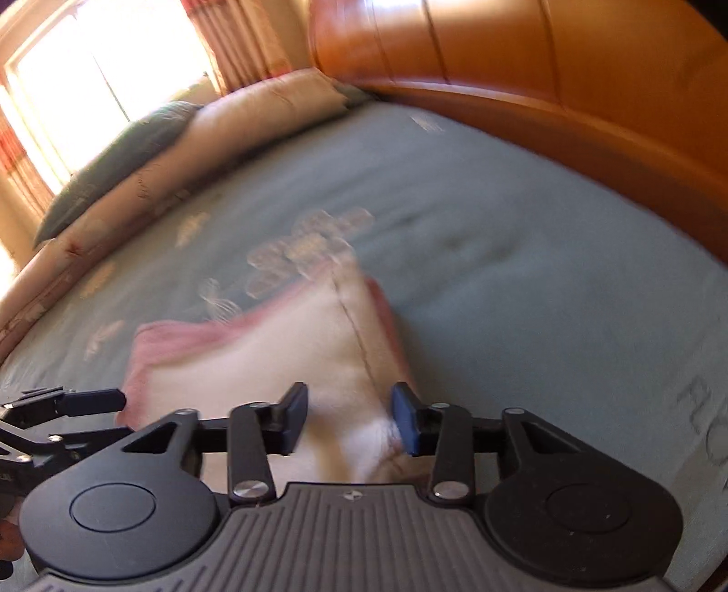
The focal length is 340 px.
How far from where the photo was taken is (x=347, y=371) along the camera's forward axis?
0.154 m

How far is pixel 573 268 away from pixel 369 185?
284 mm

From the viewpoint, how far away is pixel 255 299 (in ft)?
1.100

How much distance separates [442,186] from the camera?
344 mm

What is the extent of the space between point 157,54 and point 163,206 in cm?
189.0

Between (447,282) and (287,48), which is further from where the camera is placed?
(287,48)

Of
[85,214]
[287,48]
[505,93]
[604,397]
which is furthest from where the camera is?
[287,48]

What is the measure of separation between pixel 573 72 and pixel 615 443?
1.088 feet

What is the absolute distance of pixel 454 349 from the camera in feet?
0.673

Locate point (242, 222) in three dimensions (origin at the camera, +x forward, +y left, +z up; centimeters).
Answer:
(50.3, 17.6, 14.4)

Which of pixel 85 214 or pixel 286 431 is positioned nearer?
pixel 286 431

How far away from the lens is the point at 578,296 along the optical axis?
0.190 meters

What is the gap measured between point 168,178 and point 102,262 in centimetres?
34.4

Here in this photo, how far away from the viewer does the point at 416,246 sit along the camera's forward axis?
289 mm

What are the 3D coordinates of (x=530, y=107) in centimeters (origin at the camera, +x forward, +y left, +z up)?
(29.0, -19.6, 22.9)

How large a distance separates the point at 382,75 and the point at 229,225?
0.547 m

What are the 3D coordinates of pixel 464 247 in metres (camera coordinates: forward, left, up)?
(0.264, -0.090, 0.053)

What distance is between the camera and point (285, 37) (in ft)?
5.418

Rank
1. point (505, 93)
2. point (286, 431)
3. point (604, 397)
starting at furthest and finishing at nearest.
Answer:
point (505, 93), point (604, 397), point (286, 431)

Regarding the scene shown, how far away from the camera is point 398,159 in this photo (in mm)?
442

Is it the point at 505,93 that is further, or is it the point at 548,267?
the point at 505,93

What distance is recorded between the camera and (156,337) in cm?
24.7

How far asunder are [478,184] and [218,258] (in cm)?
34.8
